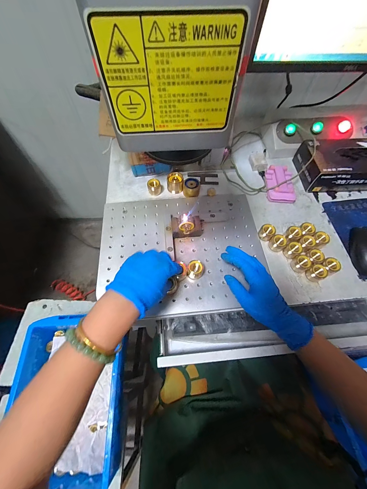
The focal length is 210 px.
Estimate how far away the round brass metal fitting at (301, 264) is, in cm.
41.6
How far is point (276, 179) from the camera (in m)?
0.51
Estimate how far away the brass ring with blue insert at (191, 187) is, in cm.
49.8
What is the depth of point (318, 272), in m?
0.40
